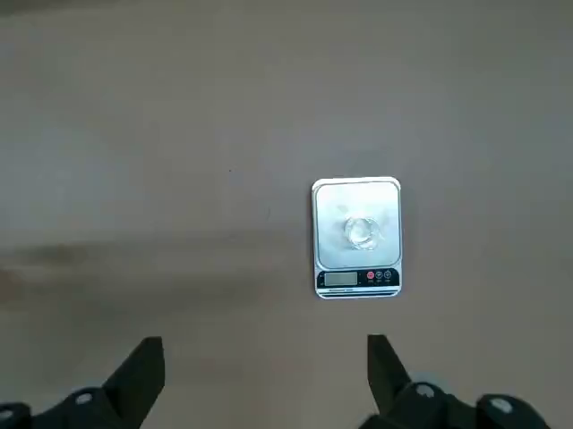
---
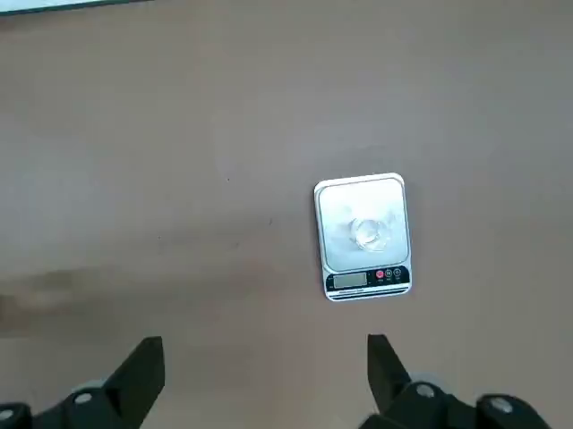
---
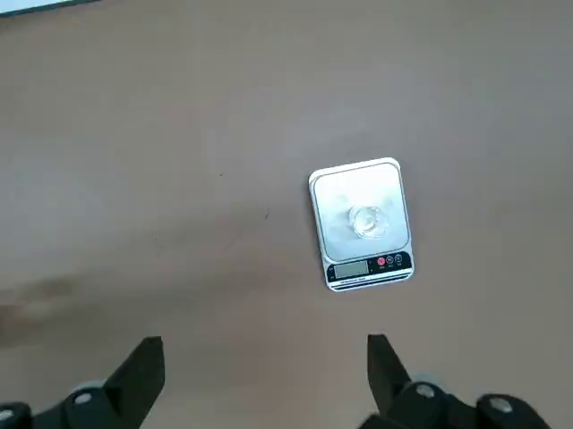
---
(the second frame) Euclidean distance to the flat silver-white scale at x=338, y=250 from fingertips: 420 millimeters
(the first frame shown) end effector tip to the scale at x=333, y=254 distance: 431 millimeters
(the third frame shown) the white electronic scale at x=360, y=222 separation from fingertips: 416 millimeters
